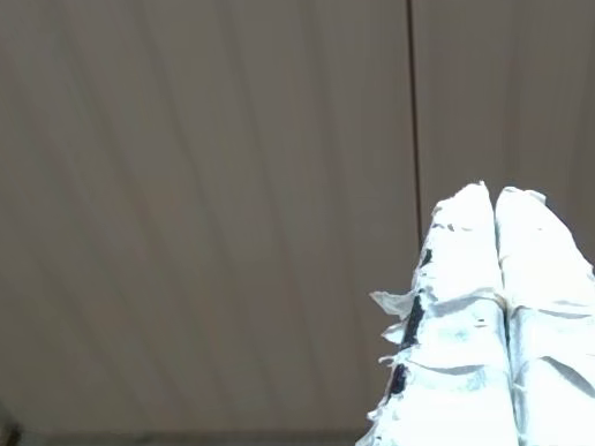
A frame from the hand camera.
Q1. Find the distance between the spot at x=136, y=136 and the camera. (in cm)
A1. 49.2 cm.

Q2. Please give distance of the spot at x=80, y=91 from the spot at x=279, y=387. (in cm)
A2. 33.8 cm.

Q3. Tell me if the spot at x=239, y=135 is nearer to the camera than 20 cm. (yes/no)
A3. No.

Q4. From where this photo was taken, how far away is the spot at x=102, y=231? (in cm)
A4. 56.1 cm.

